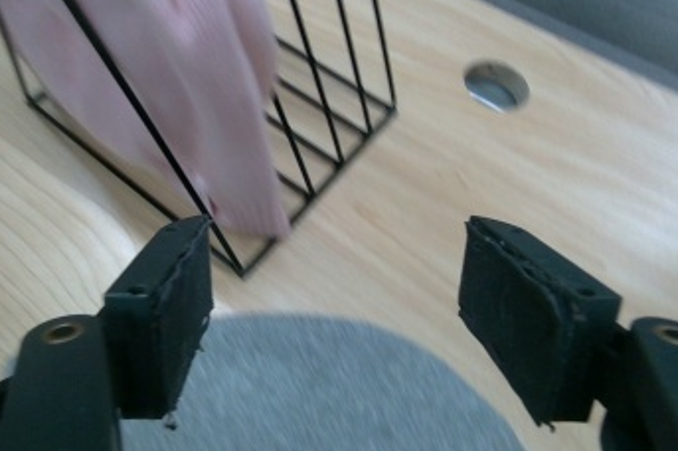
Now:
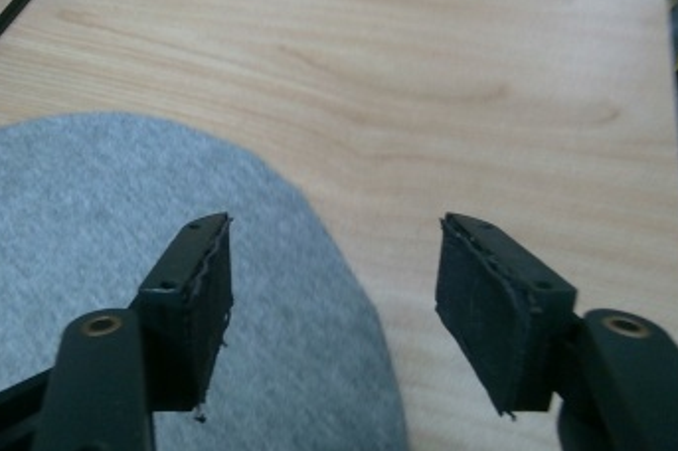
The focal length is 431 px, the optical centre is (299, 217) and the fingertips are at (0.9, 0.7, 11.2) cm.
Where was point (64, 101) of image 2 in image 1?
[355, 300]
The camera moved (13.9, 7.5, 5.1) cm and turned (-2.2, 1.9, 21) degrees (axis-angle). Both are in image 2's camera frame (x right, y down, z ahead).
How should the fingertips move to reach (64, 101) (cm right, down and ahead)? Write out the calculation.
Same point in image 1: (355, 300)
Lens distortion: small
Without the rotation = (355, 300) rotated by (2.2, -1.9, -21) degrees = (363, 260)
Parallax in x = 363 - 64 = 299 px
Pixels from centre = 363 - 299 = 64 px
Depth = (focal length · move right - pixels from centre · move ahead) / parallax = (431 · 13.9 - 64 · 5.1) / 299 = (5990.9 - 326.4) / 299 = 5664.5 / 299 = 18.9 cm
Right of the camera = (x - centre x) · depth / focal length = (64 - 299) · 18.9 / 431 = -10.3 cm
Down from the camera = (y - centre y) · depth / focal length = (101 - 217) · 18.9 / 431 = -5.1 cm
Offset = (right, down, depth) - fingertips = (-10.3, -5.1, 18.9) - (0.9, 0.7, 11.2) = (-11.2, -5.8, 7.7) cm
Would the fingertips close on that exact spot? no
